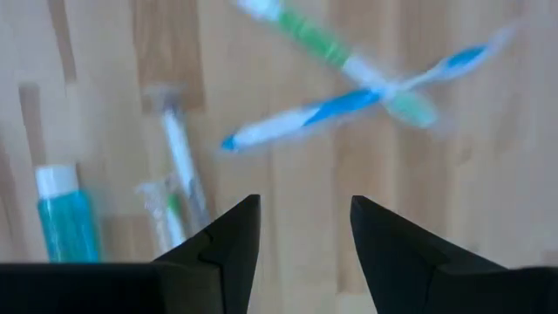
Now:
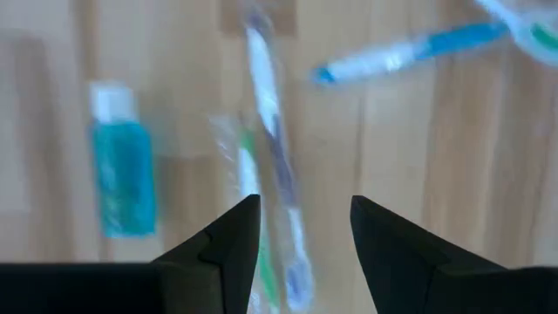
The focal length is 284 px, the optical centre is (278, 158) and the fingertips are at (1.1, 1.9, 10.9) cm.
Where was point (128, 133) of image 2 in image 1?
[70, 202]
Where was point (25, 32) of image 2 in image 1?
out of view
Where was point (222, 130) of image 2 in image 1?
[150, 194]
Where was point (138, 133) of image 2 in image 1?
[78, 202]
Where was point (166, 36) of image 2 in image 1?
[99, 120]
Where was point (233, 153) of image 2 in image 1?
[160, 212]
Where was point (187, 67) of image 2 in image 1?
[117, 144]
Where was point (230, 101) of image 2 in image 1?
[155, 169]
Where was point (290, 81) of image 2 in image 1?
[204, 149]
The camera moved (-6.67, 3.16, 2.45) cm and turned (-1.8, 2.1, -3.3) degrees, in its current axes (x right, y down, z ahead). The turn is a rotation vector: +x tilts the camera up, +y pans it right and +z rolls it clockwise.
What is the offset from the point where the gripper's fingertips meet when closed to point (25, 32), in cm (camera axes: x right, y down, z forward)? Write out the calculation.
Match in image 1: out of view, so can't triangulate
Estimated depth ≈ 16.9 cm
Right of the camera = (x − centre x) × depth ÷ focal length = (25 − 278) × 16.9 ÷ 284 = -15.1 cm
Down from the camera = (y − centre y) × depth ÷ focal length = (32 − 158) × 16.9 ÷ 284 = -7.5 cm
Offset = (right, down, depth) − fingertips = (-15.1, -7.5, 16.9) − (1.1, 1.9, 10.9) = (-16.2, -9.4, 6.0) cm
Between the fingers? no
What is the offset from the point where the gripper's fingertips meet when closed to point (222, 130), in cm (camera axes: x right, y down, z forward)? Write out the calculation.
Match in image 1: (150, 194)
Lens distortion: small
Without the rotation = (150, 194) rotated by (1.8, -2.1, 3.3) degrees = (136, 178)
Disparity in x = 136 − 222 = -86 px
Pixels from centre = 136 − 278 = -142 px
Depth = (focal length × move right − pixels from centre × move ahead) ÷ disparity = (284 × (-6.67) − (-142) × 2.45) ÷ (-86) = (-1894.28 − (-347.9)) ÷ (-86) = -1546.38 ÷ (-86) = 18.0 cm
Right of the camera = (x − centre x) × depth ÷ focal length = (222 − 278) × 18.0 ÷ 284 = -3.5 cm
Down from the camera = (y − centre y) × depth ÷ focal length = (130 − 158) × 18.0 ÷ 284 = -1.8 cm
Offset = (right, down, depth) − fingertips = (-3.5, -1.8, 18.0) − (1.1, 1.9, 10.9) = (-4.6, -3.7, 7.1) cm
Between the fingers? no
